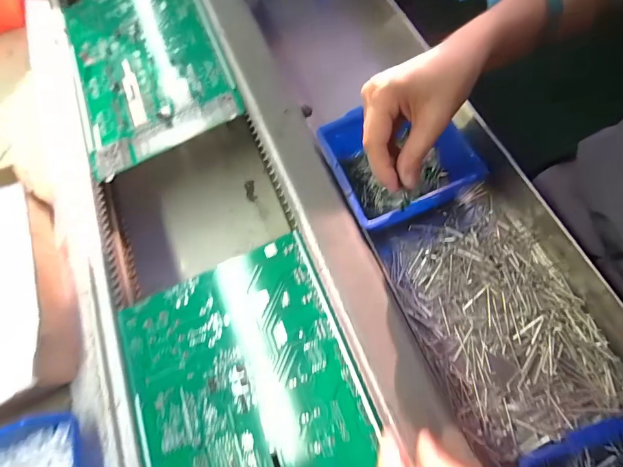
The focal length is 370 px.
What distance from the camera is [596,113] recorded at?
45.6 cm

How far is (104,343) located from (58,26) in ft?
1.46

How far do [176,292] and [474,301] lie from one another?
10.85 inches

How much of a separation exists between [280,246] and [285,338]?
0.08m

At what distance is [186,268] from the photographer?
478mm

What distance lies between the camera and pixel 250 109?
416 mm

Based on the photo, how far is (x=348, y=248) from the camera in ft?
1.06

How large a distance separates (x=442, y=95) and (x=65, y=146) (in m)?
0.47

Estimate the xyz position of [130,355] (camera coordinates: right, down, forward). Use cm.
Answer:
(-15.9, 10.8, 34.6)

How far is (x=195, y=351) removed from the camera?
0.33 m

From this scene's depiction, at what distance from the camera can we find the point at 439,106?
0.26 metres

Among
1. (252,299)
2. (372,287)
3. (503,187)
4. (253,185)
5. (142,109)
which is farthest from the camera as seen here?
(253,185)

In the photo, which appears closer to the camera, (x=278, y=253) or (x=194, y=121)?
(x=278, y=253)

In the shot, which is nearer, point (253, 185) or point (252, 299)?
point (252, 299)

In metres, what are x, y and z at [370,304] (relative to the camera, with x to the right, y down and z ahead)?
(0.049, 0.058, 0.305)

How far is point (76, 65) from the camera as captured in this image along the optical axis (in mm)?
511

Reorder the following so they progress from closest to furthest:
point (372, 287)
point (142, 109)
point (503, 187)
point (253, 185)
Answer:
point (372, 287), point (503, 187), point (142, 109), point (253, 185)

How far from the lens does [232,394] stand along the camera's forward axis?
314mm

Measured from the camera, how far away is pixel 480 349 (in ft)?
1.07

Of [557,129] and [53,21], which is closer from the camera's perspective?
[557,129]

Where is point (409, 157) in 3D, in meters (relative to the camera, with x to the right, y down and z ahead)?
(0.073, -0.055, 0.270)

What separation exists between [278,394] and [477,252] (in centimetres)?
21.8

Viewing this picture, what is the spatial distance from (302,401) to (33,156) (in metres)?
0.44
